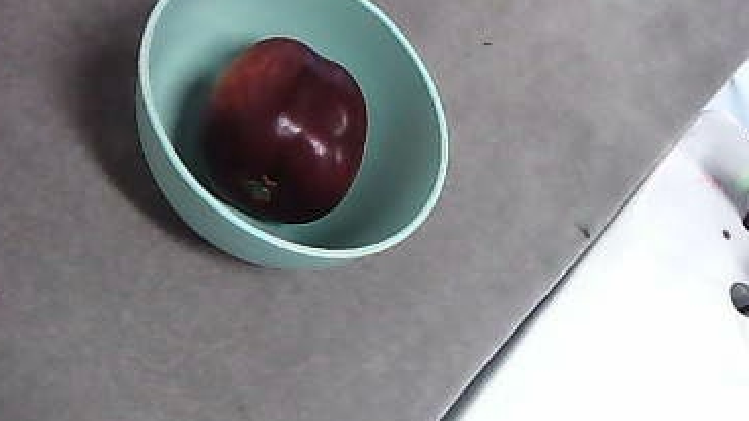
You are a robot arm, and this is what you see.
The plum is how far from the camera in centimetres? About 33.4 cm.
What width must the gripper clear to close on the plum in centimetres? About 6.3 cm.
